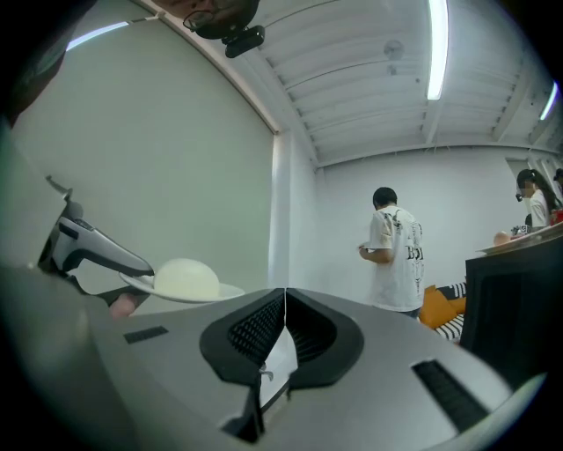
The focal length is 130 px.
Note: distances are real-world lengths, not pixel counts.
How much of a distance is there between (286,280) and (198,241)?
639 mm

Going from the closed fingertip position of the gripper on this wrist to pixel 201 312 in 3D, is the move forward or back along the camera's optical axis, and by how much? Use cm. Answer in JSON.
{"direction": "back", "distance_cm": 4.9}

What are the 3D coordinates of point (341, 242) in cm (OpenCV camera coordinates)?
(79.9, 28.7, 180.7)

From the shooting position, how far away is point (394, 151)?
5.319 ft

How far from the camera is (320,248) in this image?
1907mm

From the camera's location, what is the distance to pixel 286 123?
1.392 metres

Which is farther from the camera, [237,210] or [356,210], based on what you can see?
[356,210]

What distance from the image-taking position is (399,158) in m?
1.648

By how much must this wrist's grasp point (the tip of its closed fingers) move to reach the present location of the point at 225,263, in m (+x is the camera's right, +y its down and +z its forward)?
(-0.315, 0.169, 0.558)

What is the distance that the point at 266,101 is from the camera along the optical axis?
1122 mm

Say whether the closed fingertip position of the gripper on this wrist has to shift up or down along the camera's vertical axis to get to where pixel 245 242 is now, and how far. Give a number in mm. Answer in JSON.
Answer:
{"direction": "down", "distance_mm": 75}

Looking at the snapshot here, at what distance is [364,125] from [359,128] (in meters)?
0.088

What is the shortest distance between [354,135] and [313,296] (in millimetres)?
2392

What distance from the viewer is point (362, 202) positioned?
5.958ft

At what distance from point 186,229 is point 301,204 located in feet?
3.448

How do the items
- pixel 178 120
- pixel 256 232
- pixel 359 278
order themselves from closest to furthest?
pixel 178 120 < pixel 256 232 < pixel 359 278

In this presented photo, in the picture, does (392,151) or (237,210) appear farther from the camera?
(392,151)

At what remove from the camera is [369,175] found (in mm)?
1856

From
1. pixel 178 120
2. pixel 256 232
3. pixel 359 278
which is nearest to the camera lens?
pixel 178 120

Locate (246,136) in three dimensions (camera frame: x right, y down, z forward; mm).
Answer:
(-328, -728, 987)

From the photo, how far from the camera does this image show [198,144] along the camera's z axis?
0.597m

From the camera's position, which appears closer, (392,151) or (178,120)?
(178,120)

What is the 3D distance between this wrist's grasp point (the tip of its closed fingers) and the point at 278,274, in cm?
90.0

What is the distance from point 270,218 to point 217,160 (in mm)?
594

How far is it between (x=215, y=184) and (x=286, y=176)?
687 mm

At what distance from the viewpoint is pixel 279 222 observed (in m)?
1.076

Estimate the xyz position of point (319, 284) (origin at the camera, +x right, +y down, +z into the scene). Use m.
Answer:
(0.460, 0.829, 1.677)
